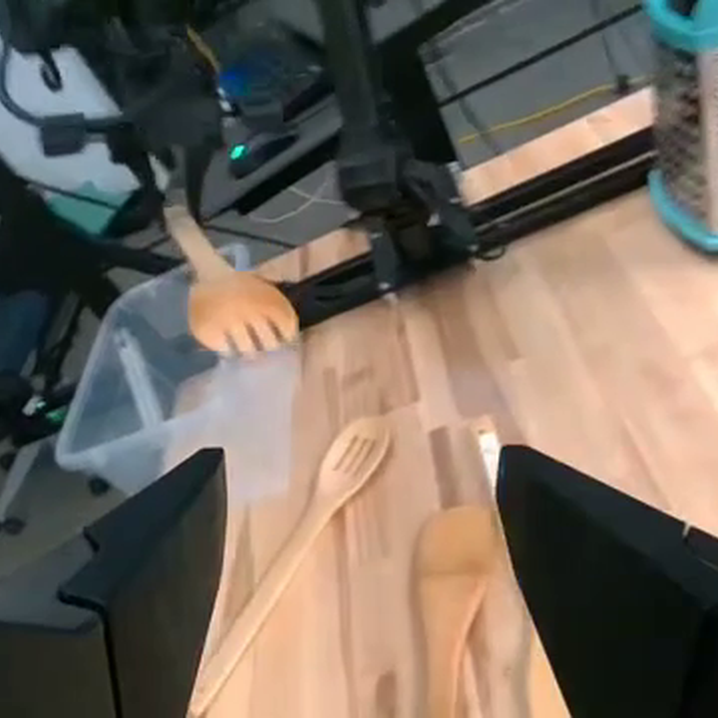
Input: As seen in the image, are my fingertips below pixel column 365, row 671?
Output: No.
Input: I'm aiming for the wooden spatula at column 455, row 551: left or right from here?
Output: Right.
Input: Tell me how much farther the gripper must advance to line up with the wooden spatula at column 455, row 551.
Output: It's 32.8 centimetres.
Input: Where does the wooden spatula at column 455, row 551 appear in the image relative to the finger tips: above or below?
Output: The wooden spatula at column 455, row 551 appears below the finger tips in the image.
